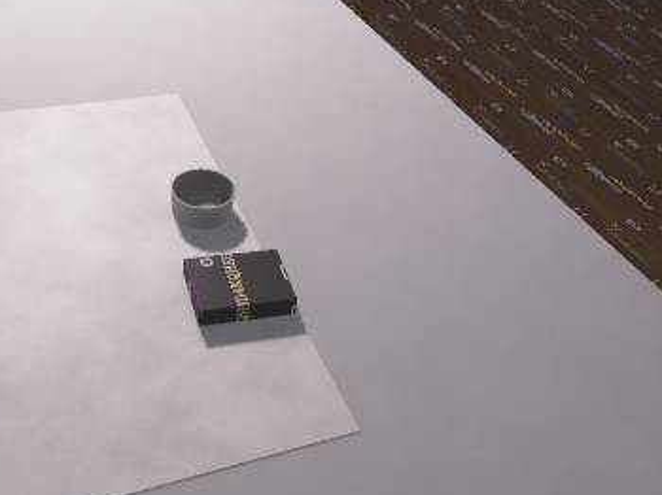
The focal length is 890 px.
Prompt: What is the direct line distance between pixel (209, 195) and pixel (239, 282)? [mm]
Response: 147

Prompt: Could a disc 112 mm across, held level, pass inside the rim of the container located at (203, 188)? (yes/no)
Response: No.

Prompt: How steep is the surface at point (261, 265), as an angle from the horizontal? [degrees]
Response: 0

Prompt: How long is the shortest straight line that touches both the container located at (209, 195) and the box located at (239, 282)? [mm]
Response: 57

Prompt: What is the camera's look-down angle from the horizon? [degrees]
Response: 41

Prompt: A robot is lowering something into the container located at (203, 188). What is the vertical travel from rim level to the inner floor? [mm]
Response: 25

